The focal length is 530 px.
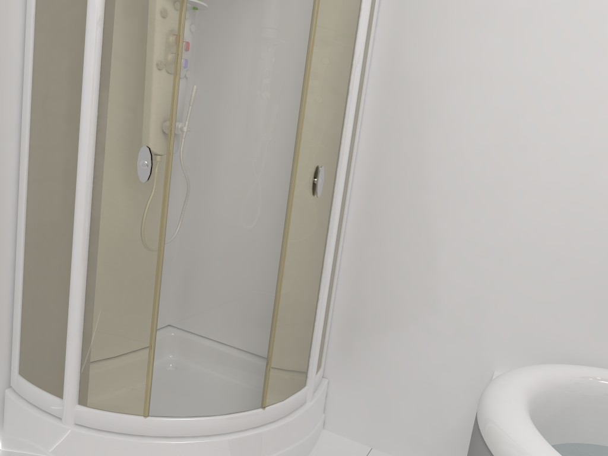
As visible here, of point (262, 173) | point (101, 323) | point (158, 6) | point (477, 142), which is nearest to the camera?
point (158, 6)

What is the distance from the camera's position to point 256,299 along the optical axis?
7.94 ft

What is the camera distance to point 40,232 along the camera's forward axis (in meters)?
1.72

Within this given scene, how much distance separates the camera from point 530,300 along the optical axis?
1922mm

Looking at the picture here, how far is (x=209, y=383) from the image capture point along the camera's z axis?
2396 millimetres

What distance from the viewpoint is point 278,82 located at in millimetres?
2264

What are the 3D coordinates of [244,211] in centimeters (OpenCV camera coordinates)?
(-27, -8, 240)

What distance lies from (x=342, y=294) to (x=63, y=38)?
1.40 meters

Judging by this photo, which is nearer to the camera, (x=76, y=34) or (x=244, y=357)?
(x=76, y=34)

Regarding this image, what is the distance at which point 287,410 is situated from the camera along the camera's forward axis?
1953 millimetres

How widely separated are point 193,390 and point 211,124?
120 cm

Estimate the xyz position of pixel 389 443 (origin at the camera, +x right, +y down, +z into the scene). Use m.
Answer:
(0.36, 0.91, 2.22)

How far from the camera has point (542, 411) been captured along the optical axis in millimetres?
1573

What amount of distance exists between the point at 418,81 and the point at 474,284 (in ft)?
2.64

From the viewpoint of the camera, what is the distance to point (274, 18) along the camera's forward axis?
7.37 ft

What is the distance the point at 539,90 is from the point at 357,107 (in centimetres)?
64

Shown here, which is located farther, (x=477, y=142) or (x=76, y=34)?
(x=477, y=142)

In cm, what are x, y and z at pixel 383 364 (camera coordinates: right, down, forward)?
(33, 57, 219)

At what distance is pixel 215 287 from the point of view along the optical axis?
251 centimetres

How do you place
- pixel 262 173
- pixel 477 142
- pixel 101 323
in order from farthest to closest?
pixel 262 173 > pixel 477 142 > pixel 101 323

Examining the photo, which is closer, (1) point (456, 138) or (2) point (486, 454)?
(2) point (486, 454)

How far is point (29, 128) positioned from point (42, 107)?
10cm

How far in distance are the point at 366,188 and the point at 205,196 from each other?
2.61 feet
